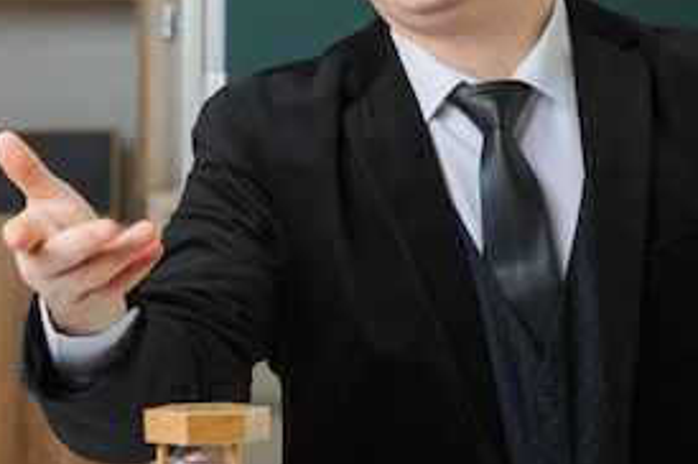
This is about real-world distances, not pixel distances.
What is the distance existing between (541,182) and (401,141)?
15 centimetres

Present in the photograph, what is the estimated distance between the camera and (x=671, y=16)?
10.3ft

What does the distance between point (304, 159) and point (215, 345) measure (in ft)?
1.08

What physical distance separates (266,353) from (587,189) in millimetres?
376

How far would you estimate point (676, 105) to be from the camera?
2.27m

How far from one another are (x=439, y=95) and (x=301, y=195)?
18 cm

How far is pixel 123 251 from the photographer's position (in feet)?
4.83

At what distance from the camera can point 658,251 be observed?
218 centimetres

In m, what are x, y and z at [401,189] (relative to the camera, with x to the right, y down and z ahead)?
(0.05, -0.04, 2.17)

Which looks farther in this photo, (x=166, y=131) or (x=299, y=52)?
(x=166, y=131)

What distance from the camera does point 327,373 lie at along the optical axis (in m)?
2.20

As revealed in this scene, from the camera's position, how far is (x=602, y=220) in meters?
2.15

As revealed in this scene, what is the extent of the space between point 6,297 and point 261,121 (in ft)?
6.20

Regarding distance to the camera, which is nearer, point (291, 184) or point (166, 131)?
point (291, 184)

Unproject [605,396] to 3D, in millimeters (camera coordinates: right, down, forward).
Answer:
(258, 166, 2091)

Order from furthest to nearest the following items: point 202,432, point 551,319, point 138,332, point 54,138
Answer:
point 54,138
point 551,319
point 138,332
point 202,432

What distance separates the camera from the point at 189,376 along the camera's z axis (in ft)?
5.95

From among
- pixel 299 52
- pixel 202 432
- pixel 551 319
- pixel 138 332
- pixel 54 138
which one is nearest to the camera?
pixel 202 432

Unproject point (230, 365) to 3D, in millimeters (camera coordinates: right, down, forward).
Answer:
(-109, 123, 1940)

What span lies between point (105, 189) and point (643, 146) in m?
2.20

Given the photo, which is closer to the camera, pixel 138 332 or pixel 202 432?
pixel 202 432

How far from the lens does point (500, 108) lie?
86.0 inches

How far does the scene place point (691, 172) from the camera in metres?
2.23
